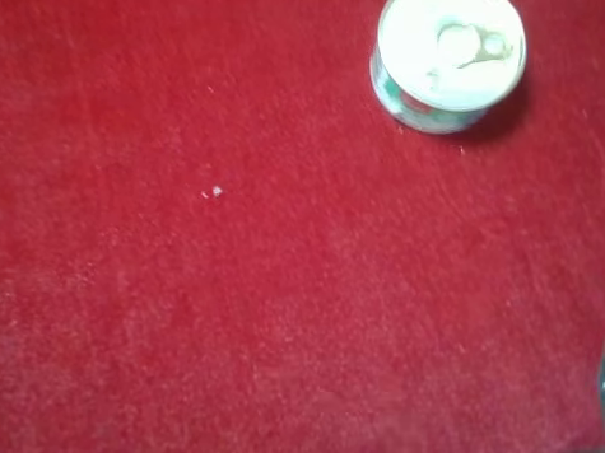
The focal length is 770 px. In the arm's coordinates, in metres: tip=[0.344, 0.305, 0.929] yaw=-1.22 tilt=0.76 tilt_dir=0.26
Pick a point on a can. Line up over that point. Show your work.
Can: pixel (450, 55)
Going straight down, the gripper lands at: (231, 401)
Offset right in the picture ≈ 0.095 m
Offset up in the picture ≈ 0.142 m
Picture right, in the arm's axes = (cos(yaw), sin(yaw)) = (cos(-1.22), sin(-1.22)) = (0.344, -0.939)
Picture up, in the arm's axes = (-sin(yaw), cos(yaw)) = (0.939, 0.344)
Move = offset right * picture right + offset up * picture up = 0.095 * (0.344, -0.939) + 0.142 * (0.939, 0.344) = (0.166, -0.040) m
Target = tip + move = (0.344, 0.305) + (0.166, -0.040) = (0.510, 0.265) m
Length of the move = sqrt(0.166^2 + (-0.040)^2) = 0.171 m
Already lined up (within 0.02 m)? 0.171 >= 0.02, so no
